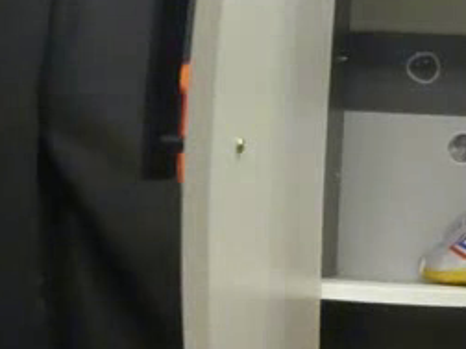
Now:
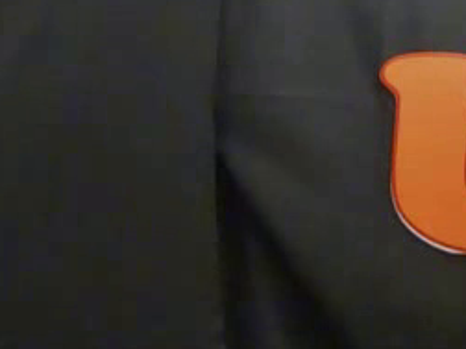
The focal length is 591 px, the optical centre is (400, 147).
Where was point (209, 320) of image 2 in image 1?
[30, 279]
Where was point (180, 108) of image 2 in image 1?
[11, 99]
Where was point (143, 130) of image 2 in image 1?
out of view
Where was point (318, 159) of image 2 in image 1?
[118, 145]
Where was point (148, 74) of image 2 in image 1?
out of view
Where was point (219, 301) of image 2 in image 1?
[38, 264]
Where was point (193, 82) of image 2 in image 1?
[23, 78]
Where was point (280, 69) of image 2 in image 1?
[92, 70]
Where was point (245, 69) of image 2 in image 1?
[65, 69]
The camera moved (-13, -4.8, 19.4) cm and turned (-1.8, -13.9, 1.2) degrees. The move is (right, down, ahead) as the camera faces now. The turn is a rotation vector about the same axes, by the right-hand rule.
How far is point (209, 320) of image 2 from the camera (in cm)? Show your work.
In image 1: (30, 279)
Lens distortion: too large to triangulate
Depth ≈ 81.0 cm
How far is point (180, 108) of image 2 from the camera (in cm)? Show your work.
In image 1: (11, 99)
Lens distortion: too large to triangulate
Depth ≈ 77.2 cm
